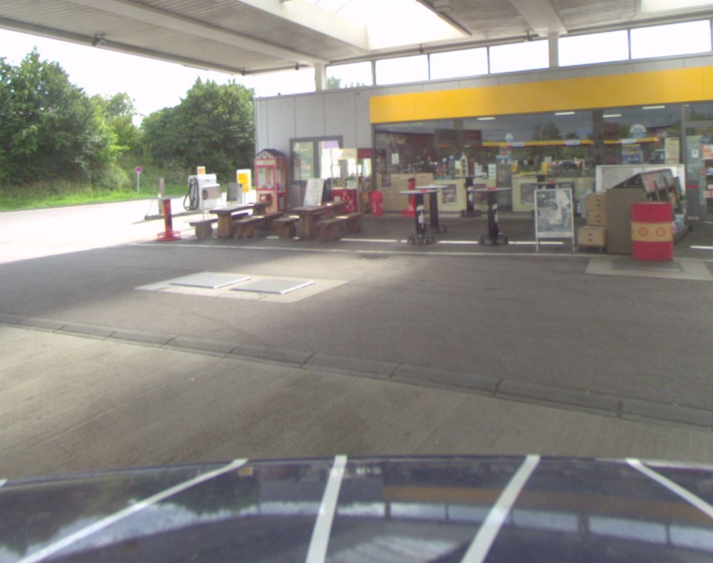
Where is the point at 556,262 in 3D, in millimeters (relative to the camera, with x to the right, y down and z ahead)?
(3371, -358, 9855)

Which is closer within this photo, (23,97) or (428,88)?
(428,88)

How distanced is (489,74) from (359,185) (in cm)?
486

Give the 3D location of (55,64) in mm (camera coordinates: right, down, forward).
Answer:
(-18003, -12740, 31559)

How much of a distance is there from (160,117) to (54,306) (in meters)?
35.4

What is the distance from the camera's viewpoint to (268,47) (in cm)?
1432

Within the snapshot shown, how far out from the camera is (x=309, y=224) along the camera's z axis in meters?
13.3

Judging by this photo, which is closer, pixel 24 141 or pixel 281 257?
pixel 281 257

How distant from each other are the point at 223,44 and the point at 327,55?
3721 mm

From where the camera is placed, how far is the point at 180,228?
698 inches

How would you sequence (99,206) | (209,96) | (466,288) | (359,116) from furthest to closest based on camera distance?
1. (209,96)
2. (99,206)
3. (359,116)
4. (466,288)

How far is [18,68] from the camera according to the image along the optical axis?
95.8 feet

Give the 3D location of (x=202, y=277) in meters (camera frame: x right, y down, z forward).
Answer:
(-2.63, -0.09, 9.71)

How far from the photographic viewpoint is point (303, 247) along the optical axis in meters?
13.0

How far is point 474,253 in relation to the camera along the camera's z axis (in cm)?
1115

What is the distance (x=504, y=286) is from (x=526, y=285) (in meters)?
0.31

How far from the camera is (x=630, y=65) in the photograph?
532 inches

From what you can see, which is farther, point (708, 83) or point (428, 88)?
point (428, 88)

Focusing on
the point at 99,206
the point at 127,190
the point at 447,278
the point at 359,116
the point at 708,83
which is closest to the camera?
the point at 447,278

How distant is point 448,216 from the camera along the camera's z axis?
1639 cm

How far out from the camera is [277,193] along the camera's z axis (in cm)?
1796

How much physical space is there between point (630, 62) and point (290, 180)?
414 inches

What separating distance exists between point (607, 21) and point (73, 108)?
91.7 feet
